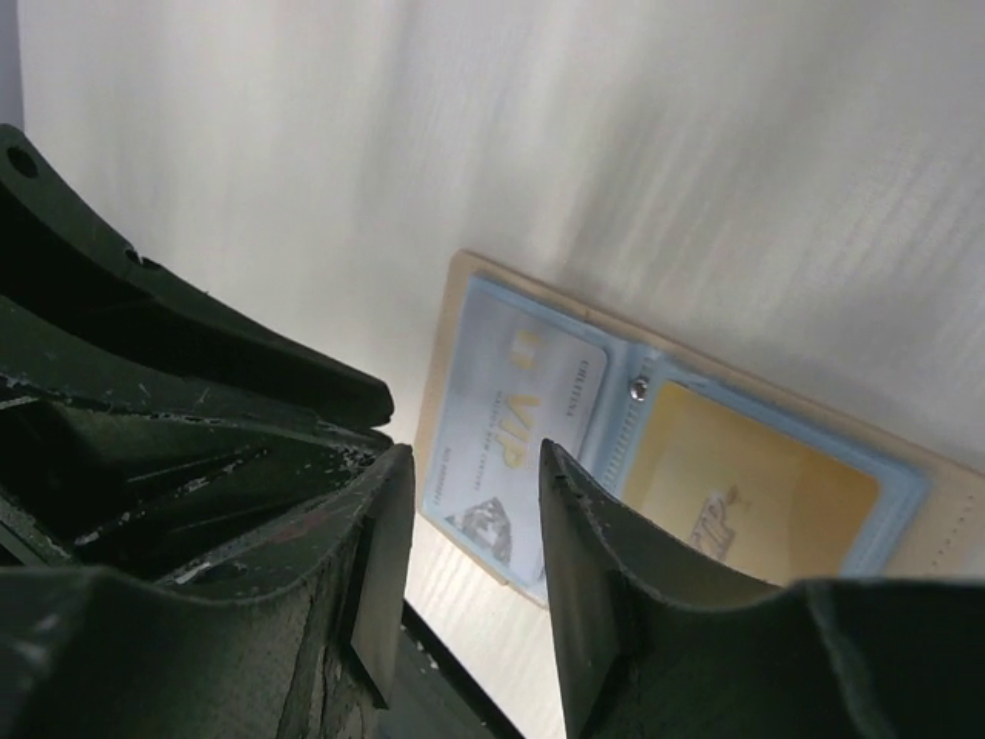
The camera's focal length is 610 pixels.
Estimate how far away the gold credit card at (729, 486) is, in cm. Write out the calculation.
Physical span: about 5.6 cm
Endpoints: (640, 444), (851, 544)
Span in pixels = sqrt((851 - 640)^2 + (544 - 444)^2) = 233 px
Distance from the camera = focal length * physical span / span in pixels = 610 * 5.6 / 233 = 14.7 cm
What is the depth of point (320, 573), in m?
0.074
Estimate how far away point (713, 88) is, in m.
0.143
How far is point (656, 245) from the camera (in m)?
0.160
